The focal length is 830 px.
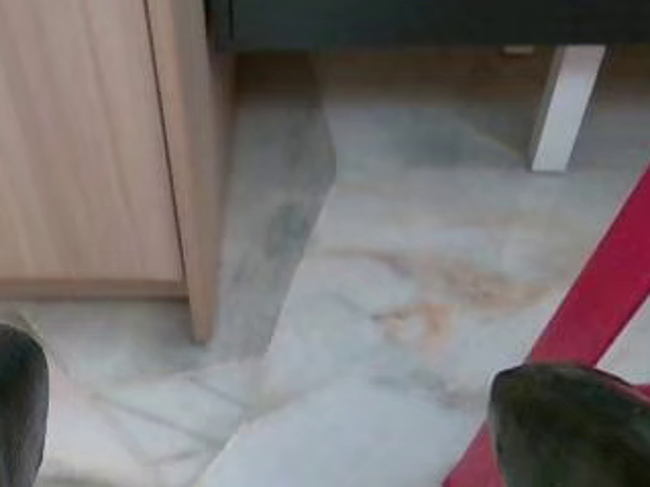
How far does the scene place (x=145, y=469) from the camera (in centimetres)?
68.1

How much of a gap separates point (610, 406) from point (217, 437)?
2.149 ft

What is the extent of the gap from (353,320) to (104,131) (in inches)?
12.62

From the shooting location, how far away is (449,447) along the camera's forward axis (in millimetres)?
713

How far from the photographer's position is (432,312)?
821 mm

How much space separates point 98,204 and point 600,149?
60.8 cm

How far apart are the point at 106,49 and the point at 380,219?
423 millimetres

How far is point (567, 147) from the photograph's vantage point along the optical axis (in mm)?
944

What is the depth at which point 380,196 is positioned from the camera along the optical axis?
937mm

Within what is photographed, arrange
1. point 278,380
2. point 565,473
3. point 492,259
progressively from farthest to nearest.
1. point 492,259
2. point 278,380
3. point 565,473

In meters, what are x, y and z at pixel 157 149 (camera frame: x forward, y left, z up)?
(0.616, 0.125, 0.069)

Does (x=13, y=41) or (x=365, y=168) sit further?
(x=365, y=168)

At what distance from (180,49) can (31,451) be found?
1.673 ft

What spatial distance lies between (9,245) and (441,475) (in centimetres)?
41.6

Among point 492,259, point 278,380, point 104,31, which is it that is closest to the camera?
point 104,31

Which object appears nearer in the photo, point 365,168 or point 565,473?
point 565,473

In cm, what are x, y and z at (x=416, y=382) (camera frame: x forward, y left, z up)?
(76.1, -8.2, -12.8)

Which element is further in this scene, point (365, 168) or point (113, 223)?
point (365, 168)

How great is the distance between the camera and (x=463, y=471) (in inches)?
25.69

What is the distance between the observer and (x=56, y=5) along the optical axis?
530 mm

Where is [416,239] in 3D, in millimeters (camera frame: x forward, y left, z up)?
(890, -93, 2)

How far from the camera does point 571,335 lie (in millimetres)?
498

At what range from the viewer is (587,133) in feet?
3.35
